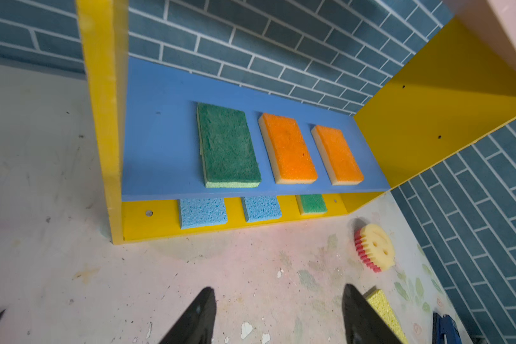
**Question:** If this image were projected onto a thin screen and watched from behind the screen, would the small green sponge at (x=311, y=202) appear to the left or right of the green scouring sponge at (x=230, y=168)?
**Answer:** Left

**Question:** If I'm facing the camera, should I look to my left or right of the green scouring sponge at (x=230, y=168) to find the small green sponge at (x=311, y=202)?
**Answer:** Left

